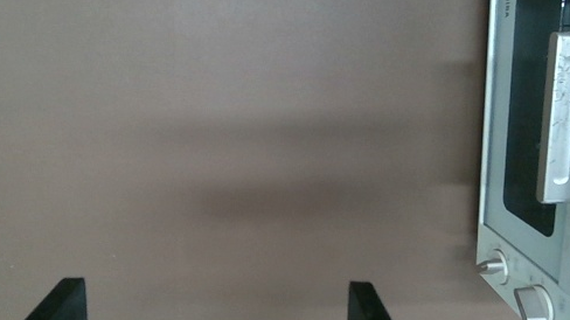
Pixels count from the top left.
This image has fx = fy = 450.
The horizontal and vertical correction to target the silver bar handle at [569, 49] is 9.6in to the right and 3.4in up.
From the lens, the silver bar handle is about 13.1in away.
